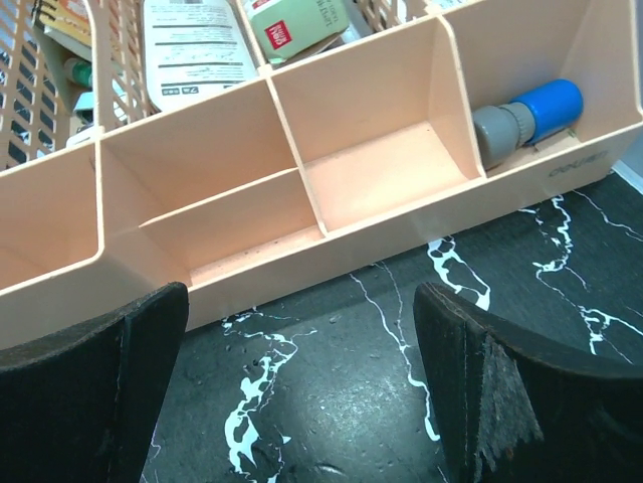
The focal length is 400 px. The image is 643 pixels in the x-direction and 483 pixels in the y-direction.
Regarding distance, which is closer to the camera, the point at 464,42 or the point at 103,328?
the point at 103,328

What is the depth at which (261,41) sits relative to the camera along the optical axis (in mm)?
233

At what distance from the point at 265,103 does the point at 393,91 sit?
0.216 ft

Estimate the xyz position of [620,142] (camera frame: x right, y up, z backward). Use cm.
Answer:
(14.6, 5.0, -19.1)

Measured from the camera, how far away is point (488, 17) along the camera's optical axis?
0.590 ft

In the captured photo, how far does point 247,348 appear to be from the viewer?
8.23 inches

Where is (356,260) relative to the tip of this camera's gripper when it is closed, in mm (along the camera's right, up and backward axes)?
(26, 9, -59)

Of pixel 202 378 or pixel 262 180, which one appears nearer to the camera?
pixel 262 180

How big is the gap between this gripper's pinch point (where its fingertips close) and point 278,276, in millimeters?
50

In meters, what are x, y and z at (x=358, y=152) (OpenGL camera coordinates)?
(0.020, 0.052, -0.221)

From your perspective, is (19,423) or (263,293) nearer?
(19,423)

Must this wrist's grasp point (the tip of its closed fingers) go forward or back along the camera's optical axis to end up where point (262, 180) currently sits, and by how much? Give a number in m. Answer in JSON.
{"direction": "forward", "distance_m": 0.030}

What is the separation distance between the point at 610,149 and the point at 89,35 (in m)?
0.337

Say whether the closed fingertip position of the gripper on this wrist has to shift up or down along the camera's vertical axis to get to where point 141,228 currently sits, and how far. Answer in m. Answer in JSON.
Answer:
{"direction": "up", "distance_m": 0.024}

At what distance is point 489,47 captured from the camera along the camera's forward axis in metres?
0.194

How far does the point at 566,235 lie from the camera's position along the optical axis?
0.208m

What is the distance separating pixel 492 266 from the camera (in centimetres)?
20.7

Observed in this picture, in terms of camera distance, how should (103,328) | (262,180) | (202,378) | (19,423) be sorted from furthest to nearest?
1. (202,378)
2. (262,180)
3. (103,328)
4. (19,423)

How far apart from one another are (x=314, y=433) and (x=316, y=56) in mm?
170

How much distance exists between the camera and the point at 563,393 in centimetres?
6.1

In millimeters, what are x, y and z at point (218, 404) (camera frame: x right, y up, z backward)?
(-52, -80, -198)

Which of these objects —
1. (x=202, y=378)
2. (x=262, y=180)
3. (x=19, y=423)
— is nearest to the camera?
(x=19, y=423)

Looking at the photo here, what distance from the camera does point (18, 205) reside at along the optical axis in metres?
0.186

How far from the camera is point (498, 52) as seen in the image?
0.199 metres

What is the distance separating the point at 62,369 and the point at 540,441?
0.088 meters

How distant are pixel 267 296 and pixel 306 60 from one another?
0.117 metres

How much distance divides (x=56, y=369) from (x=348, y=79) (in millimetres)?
162
